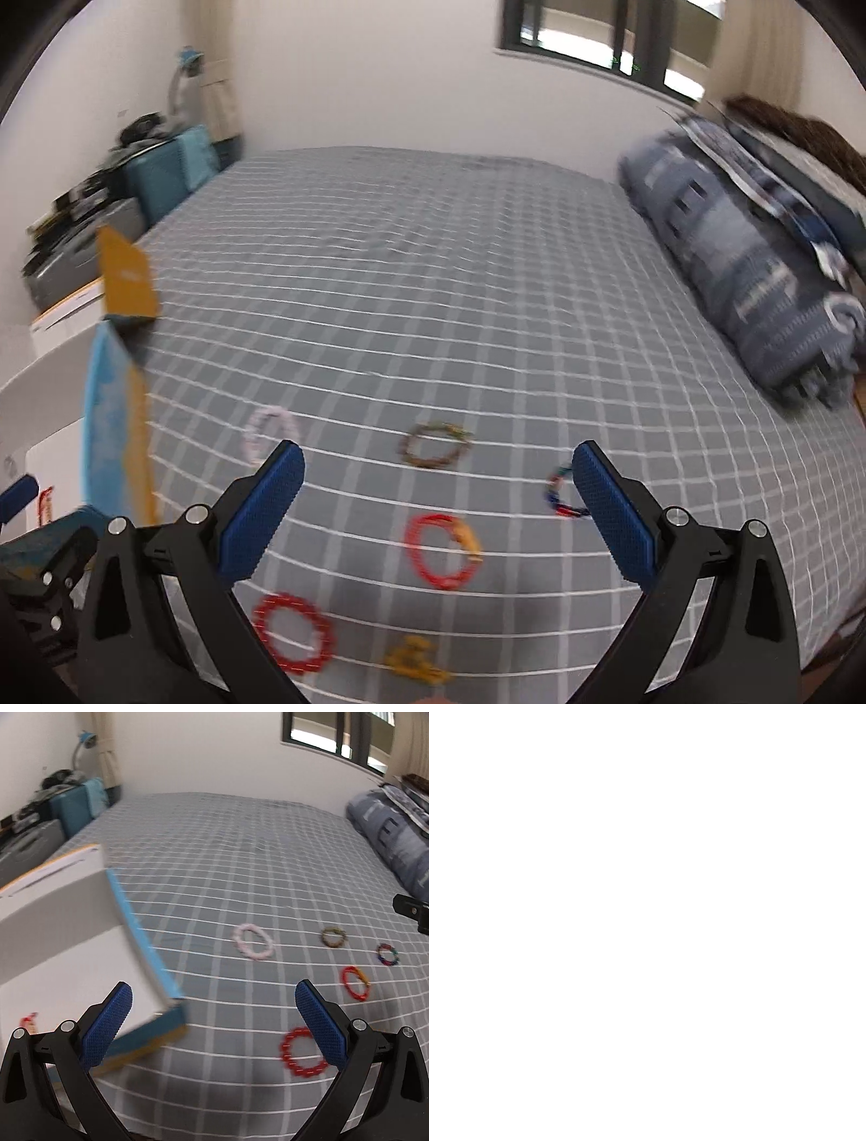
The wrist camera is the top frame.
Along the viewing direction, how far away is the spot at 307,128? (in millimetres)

927

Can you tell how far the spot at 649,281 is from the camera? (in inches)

23.6

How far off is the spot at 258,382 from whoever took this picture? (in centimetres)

34.8

